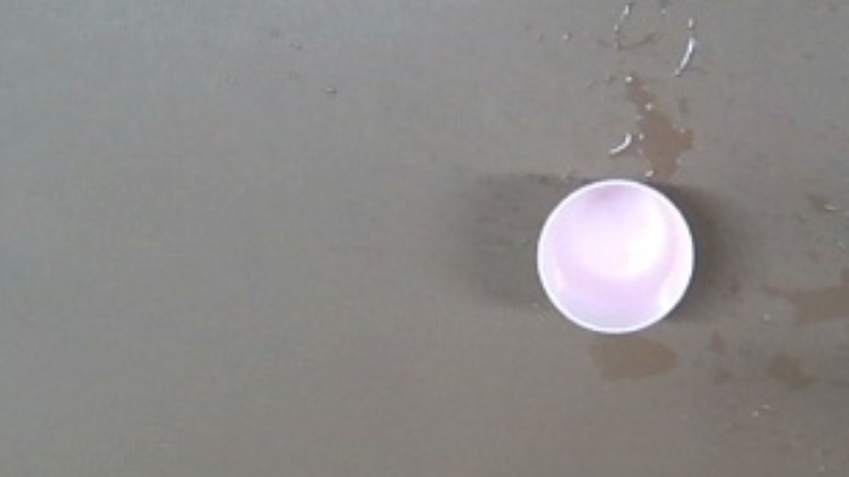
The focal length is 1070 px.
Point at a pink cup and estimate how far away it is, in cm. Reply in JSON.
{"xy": [618, 244], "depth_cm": 59.5}
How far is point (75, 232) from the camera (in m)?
0.63
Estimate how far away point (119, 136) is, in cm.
61.4
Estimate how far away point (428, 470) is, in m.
0.64
